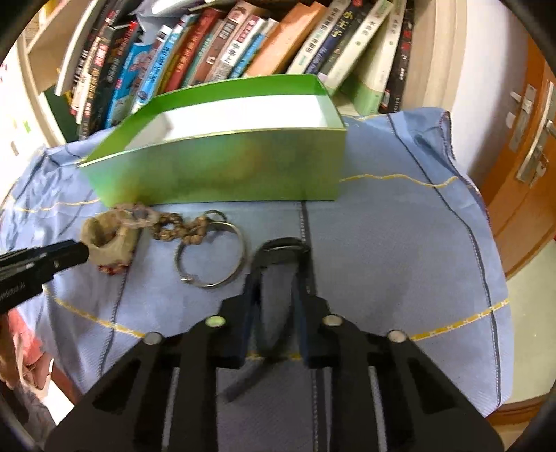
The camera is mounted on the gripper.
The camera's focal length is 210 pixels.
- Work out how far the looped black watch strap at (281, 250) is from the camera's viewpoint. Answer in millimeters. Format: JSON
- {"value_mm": 162}
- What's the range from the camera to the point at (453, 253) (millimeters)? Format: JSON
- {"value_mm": 144}
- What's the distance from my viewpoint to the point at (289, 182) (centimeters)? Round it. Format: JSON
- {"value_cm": 18}
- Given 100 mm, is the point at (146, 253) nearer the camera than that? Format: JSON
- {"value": false}
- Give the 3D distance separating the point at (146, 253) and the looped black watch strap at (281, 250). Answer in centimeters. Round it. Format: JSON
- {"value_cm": 13}
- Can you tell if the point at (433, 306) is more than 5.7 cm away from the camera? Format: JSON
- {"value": true}
